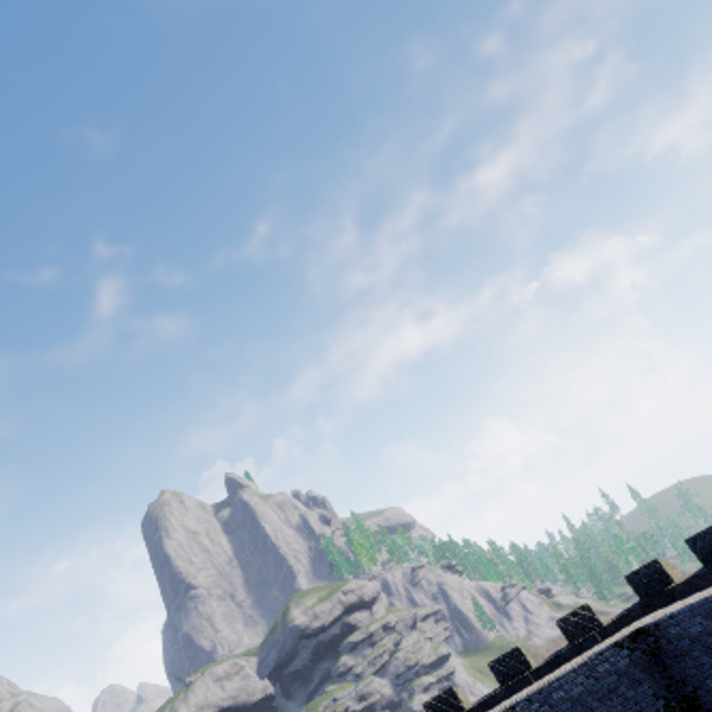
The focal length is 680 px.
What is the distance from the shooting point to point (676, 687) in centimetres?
1864

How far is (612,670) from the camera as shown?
62.9 feet

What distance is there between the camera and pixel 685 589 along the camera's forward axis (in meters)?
22.3

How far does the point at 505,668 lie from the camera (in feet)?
78.2

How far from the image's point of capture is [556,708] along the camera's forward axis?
19.3 metres

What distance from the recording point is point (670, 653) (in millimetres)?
18576

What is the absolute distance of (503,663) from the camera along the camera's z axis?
78.4ft

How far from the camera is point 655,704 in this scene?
18651 millimetres

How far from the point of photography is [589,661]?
19.4 meters
